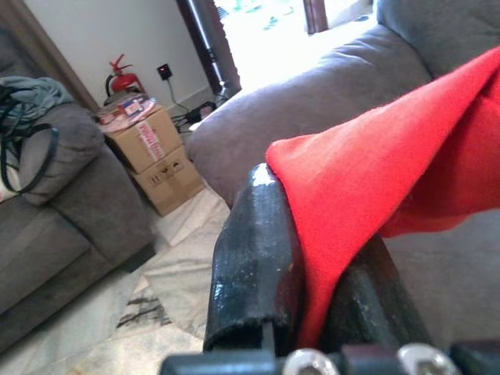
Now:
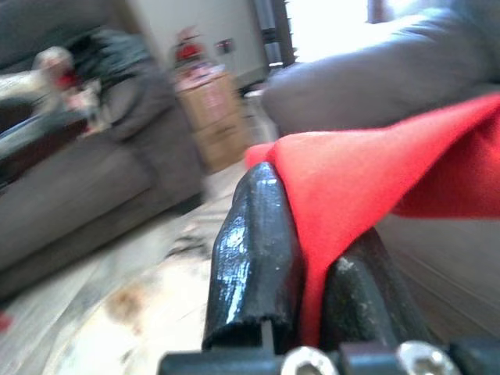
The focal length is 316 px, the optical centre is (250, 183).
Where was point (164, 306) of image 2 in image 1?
out of view
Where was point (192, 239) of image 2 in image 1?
[147, 300]
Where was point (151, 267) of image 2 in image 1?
[98, 346]
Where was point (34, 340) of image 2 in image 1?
out of view
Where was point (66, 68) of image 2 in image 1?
out of view
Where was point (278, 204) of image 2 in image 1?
moved
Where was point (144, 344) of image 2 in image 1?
out of view
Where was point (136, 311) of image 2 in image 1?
out of view
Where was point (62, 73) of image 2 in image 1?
out of view
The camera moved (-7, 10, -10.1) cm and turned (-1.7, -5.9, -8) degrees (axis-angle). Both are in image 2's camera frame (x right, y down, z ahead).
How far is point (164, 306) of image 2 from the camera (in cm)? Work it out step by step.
Match in image 1: out of view, so can't triangulate
Depth ≈ 98.2 cm
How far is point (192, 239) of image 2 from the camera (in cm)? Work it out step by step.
Match in image 1: (147, 300)
Lens distortion: small
Without the rotation = (147, 300) rotated by (1.7, 5.9, 8) degrees = (169, 274)
Parallax in y = 274 - 239 = 35 px
Pixels from centre = 274 - 183 = 91 px
Depth = (focal length × move down - pixels from centre × move ahead) / parallax = (316 × 10 - 91 × (-10.1)) / 35 = (3160 - (-919.1)) / 35 = 4079.1 / 35 = 116.5 cm
